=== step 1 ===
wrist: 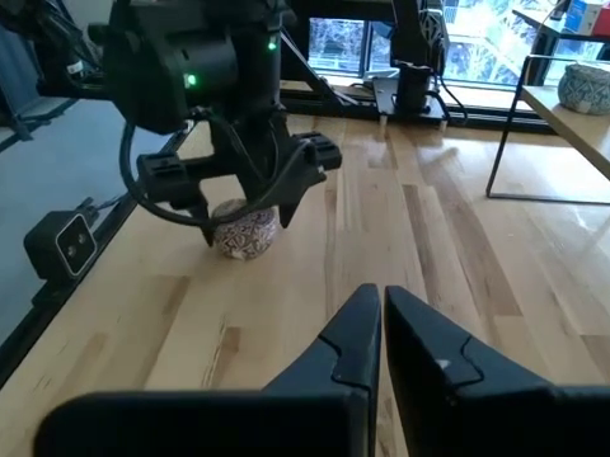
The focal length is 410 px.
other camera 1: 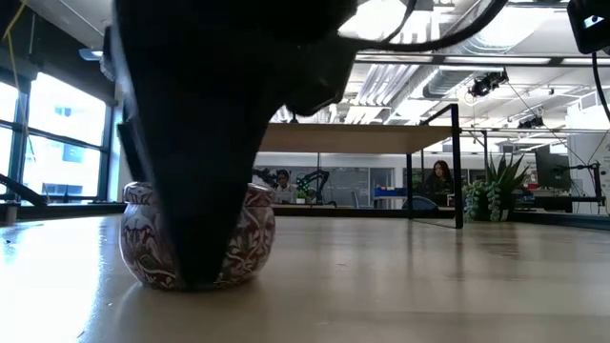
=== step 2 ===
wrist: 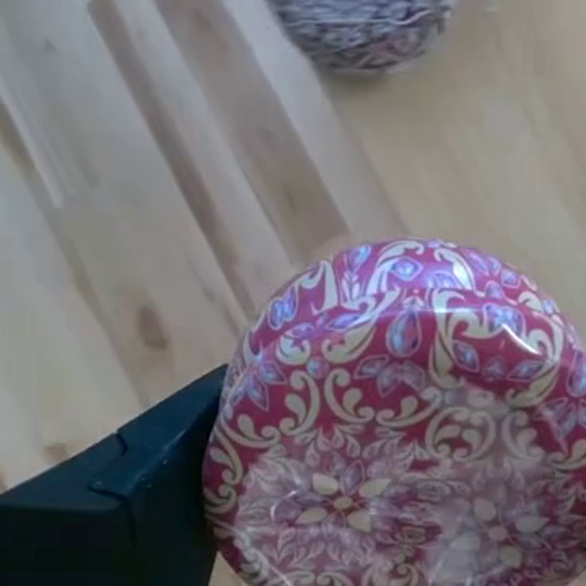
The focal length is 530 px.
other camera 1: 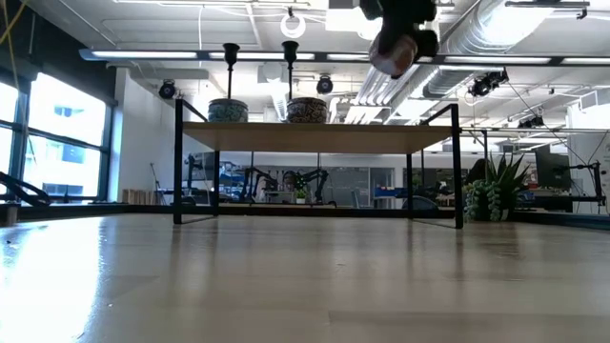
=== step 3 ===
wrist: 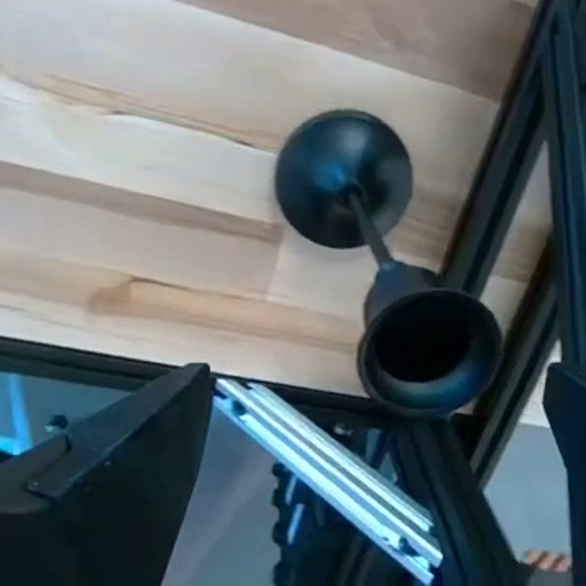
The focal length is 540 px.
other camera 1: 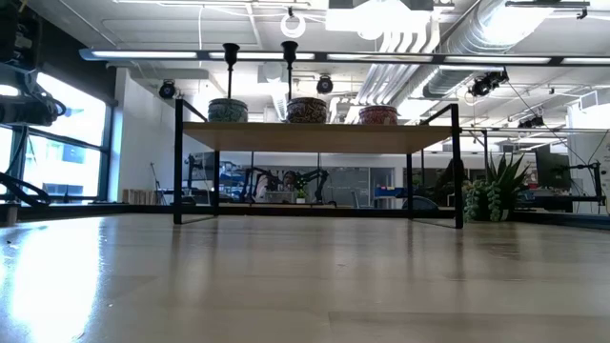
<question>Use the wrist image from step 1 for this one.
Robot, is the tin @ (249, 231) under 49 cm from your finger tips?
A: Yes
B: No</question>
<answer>A</answer>
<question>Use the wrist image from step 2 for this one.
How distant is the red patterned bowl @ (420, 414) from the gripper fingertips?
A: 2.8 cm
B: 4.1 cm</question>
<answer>B</answer>
